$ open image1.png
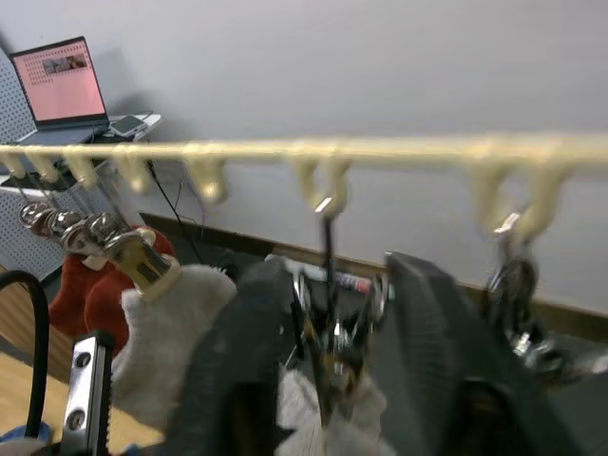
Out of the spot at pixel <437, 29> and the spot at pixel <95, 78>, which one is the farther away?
spot at pixel <95, 78>

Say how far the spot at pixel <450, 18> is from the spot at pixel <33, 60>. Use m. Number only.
1.086

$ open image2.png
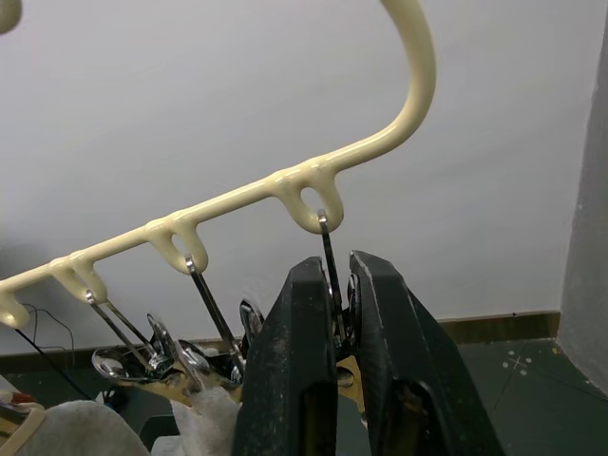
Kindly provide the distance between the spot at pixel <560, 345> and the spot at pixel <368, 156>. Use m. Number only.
1.124

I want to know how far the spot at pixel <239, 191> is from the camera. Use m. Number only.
0.128

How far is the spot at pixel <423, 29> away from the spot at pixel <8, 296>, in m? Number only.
0.186

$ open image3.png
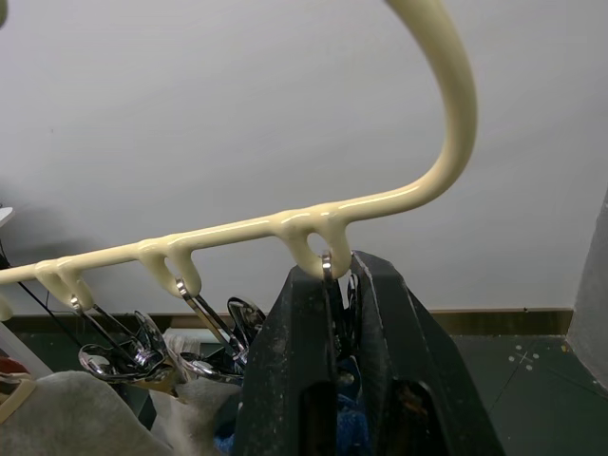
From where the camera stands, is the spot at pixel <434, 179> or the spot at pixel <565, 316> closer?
spot at pixel <434, 179>

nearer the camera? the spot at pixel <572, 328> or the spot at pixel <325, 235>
spot at pixel <325, 235>

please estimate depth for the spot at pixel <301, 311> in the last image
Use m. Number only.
0.072

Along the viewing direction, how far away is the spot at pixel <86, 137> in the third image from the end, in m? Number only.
0.968

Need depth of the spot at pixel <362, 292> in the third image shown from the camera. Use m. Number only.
0.083

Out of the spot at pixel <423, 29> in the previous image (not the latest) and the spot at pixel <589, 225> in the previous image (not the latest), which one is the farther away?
spot at pixel <589, 225> in the previous image (not the latest)

